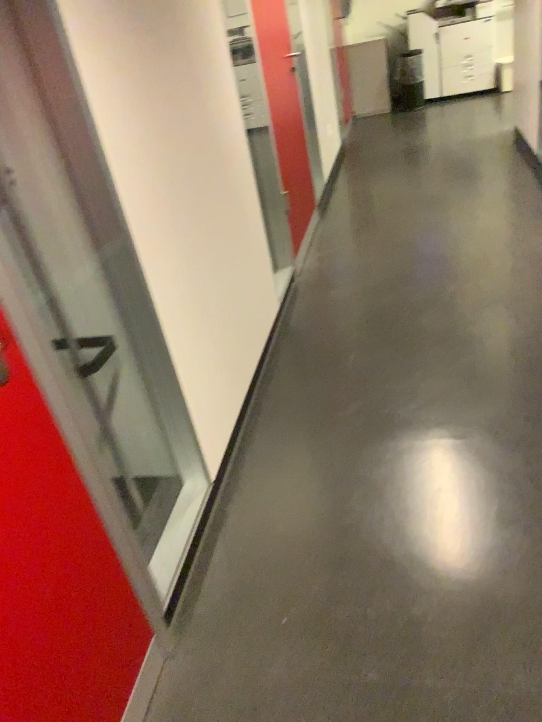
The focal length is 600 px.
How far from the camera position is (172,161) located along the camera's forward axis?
1850mm

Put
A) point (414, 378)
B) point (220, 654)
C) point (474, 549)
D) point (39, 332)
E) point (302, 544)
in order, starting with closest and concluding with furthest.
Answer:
point (39, 332) < point (220, 654) < point (474, 549) < point (302, 544) < point (414, 378)

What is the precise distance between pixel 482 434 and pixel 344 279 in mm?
1484

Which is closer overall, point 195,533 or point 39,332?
point 39,332

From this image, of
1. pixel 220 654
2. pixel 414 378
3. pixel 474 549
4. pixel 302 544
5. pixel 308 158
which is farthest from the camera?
pixel 308 158

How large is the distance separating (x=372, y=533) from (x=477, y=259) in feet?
6.32

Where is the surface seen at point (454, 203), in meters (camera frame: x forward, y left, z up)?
(3.96, -1.22, 0.99)

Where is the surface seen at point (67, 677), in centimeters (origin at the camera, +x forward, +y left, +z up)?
(115, 39, -62)

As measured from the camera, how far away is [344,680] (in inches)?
54.8

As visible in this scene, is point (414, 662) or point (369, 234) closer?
point (414, 662)

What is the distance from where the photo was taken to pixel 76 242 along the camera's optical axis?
1584mm

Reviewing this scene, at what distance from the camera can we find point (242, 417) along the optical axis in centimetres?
236

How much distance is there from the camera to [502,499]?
1765 mm

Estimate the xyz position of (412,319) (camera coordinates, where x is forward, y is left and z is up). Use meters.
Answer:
(2.77, -0.66, 0.16)

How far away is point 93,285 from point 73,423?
0.56 metres

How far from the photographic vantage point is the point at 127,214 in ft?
4.99

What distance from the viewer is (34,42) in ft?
4.11

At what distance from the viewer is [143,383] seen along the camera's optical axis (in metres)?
1.71

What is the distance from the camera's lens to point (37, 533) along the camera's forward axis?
1078 mm

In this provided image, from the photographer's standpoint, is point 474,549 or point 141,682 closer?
point 141,682

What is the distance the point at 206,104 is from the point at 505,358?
1506 millimetres

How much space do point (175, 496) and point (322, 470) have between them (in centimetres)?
50

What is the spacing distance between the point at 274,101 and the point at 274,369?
161cm
